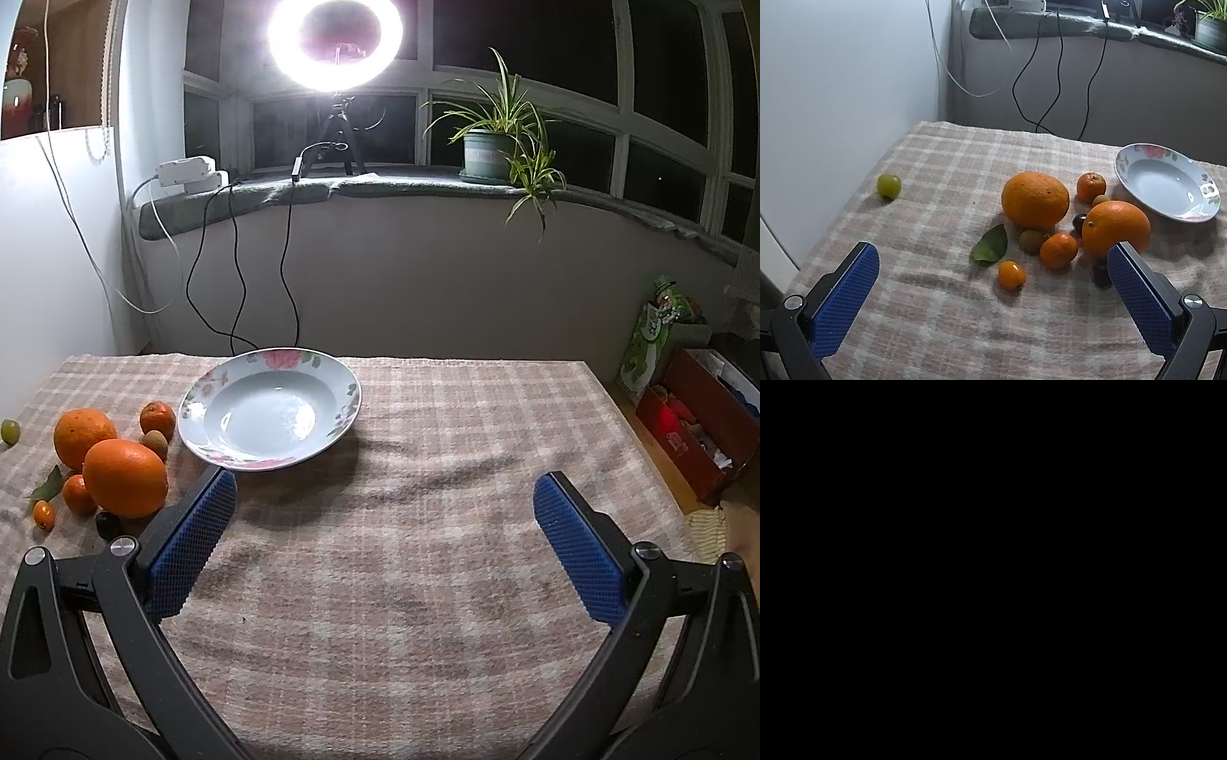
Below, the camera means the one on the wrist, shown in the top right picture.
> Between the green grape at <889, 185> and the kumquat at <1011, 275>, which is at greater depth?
The green grape
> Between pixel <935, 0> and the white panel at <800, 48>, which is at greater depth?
Pixel <935, 0>
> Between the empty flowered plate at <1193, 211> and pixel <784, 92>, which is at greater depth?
The empty flowered plate at <1193, 211>
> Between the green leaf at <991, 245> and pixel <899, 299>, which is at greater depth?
The green leaf at <991, 245>
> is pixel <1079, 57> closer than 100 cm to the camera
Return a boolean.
True
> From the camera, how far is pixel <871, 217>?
~12.1 in
